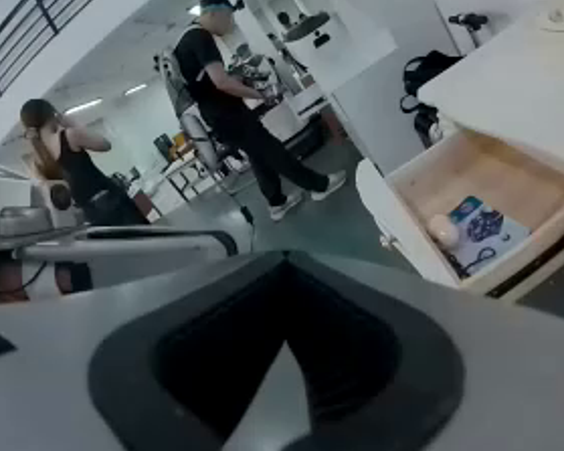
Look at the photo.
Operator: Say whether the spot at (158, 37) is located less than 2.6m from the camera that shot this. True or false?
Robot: False
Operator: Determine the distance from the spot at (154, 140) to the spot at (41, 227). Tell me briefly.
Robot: Estimated: 5.0m.
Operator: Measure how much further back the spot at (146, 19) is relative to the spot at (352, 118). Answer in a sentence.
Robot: The gap is 2.0m.
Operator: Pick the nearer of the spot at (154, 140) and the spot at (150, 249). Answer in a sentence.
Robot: It looks like the spot at (150, 249) is nearer.
